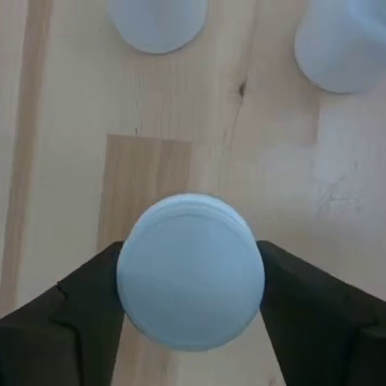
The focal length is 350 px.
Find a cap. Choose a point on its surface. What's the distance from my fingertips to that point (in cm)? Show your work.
Where the fingertips would meet: pixel (191, 254), depth ≈ 10.9 cm
Cap: pixel (136, 281), depth ≈ 8.3 cm
Forward = object depth − fingertip depth = 8.3 − 10.9 = -2.6 cm
Right of the fingertips ≈ -1.6 cm
Down from the fingertips ≈ 0.2 cm
Straight-line distance = √(forward² + right² + down²) = √((-2.6)² + (-1.6)² + 0.2²) = 3.1 cm
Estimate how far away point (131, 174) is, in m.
0.15
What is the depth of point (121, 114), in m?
0.15
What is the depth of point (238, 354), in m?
0.15
